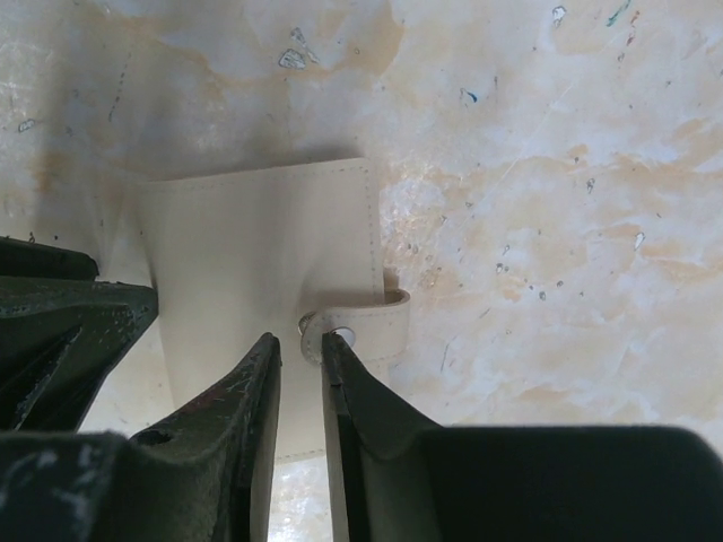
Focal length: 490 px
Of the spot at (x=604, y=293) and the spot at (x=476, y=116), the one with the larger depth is the spot at (x=604, y=293).
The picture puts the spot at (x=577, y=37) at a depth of 162 mm.
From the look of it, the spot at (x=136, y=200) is 157 mm from the camera.
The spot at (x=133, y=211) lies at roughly 158 mm from the camera.
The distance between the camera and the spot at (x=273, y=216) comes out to 153 mm.
